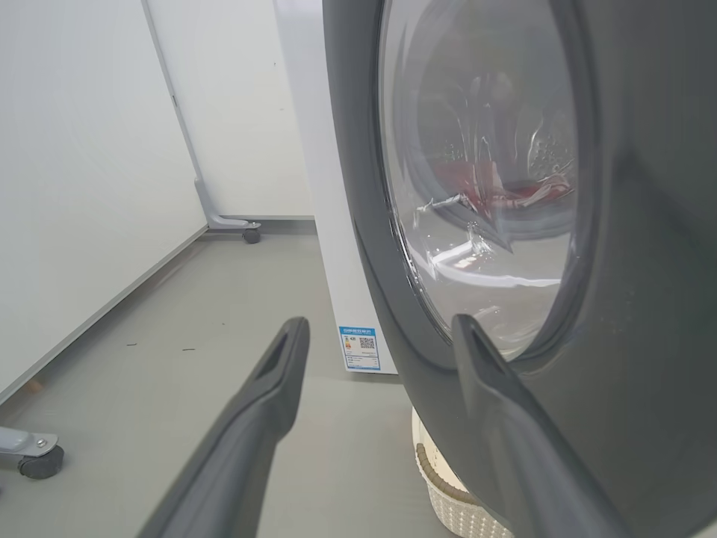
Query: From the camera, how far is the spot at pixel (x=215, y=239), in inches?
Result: Depth: 51 in.
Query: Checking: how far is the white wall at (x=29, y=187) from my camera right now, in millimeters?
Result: Around 711 mm.
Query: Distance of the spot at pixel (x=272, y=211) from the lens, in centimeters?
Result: The spot at pixel (x=272, y=211) sits about 117 cm away.
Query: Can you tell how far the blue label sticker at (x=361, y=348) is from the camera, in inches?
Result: 25 in.
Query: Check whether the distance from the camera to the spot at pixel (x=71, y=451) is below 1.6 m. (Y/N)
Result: Y
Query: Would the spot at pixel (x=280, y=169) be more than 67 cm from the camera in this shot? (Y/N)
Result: Y
